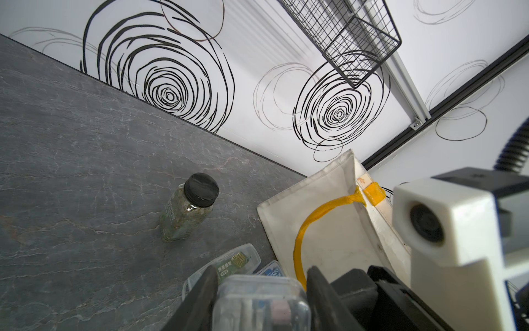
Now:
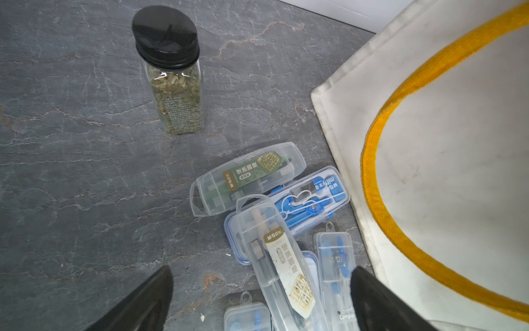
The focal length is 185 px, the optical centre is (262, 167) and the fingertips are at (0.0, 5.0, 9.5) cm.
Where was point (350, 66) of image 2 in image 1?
[281, 196]
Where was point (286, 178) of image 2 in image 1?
[249, 271]
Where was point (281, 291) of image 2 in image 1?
out of view
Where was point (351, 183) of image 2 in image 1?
[287, 272]
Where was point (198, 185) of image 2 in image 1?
[188, 284]
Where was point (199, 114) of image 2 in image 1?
[196, 227]
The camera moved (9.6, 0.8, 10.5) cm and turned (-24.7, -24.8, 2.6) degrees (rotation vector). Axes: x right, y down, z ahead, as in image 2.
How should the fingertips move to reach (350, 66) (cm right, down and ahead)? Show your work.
In image 1: (281, 196)
Lens distortion: small, but non-square pixels can throw off triangulation
Depth by eye ≈ 23.8 cm
Right of the camera ≈ 11.2 cm
Down from the camera ≈ -12.1 cm
From the fingertips = (right, down, depth) − fingertips = (11.2, -12.1, 23.8) − (0.0, 5.0, 9.5) = (11.2, -17.1, 14.3) cm
Between the fingers? no
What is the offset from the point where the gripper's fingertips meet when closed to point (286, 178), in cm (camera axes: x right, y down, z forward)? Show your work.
In image 1: (249, 271)
Lens distortion: small
With the camera's turn undone = (249, 271) rotated by (24.7, 24.8, -2.6) degrees = (332, 183)
Shift in x = 332 − 286 = 46 px
Pixels from centre = 332 − 262 = 70 px
Depth = (focal length × move right − pixels from centre × move ahead) ÷ shift = (185 × 9.6 − 70 × 10.5) ÷ 46 = (1776 − 735) ÷ 46 = 1041 ÷ 46 = 22.6 cm
Right of the camera = (x − centre x) × depth ÷ focal length = (286 − 262) × 22.6 ÷ 185 = 2.9 cm
Down from the camera = (y − centre y) × depth ÷ focal length = (178 − 167) × 22.6 ÷ 185 = 1.3 cm
From the fingertips = (right, down, depth) − fingertips = (2.9, 1.3, 22.6) − (0.0, 5.0, 9.5) = (2.9, -3.7, 13.1) cm
Between the fingers? no
